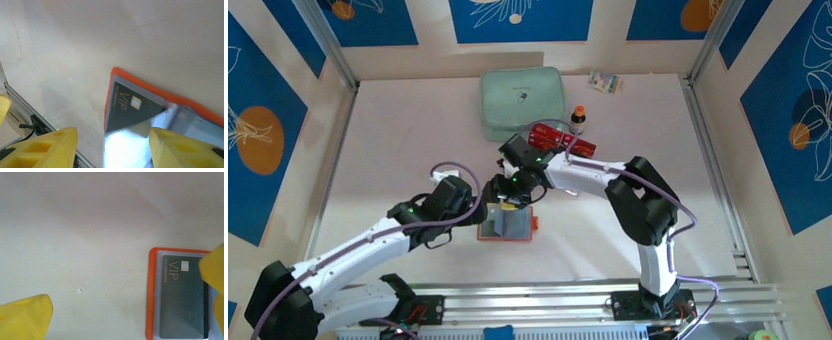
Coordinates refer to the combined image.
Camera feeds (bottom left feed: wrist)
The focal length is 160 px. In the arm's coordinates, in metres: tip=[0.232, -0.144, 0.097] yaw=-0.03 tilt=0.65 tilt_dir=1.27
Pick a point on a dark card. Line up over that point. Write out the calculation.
Dark card: at (183, 302)
Spot straight below the gripper: (117, 287)
Gap right in the image ~ 0.071 m
Gap up in the image ~ -0.017 m
Image right, in the arm's axes = (cos(yaw), sin(yaw)) = (cos(-0.03), sin(-0.03)) = (1.000, -0.030)
Image up, in the arm's axes = (-sin(yaw), cos(yaw)) = (0.030, 1.000)
Move = gap right * image right + gap up * image up = 0.071 * (1.000, -0.030) + (-0.017) * (0.030, 1.000) = (0.070, -0.019) m
New position = tip + move = (0.232, -0.144) + (0.070, -0.019) = (0.302, -0.163) m
Distance to move = sqrt(0.070**2 + (-0.019)**2) = 0.073 m
Already lined up (within 0.02 m)? 0.073 >= 0.02, so no
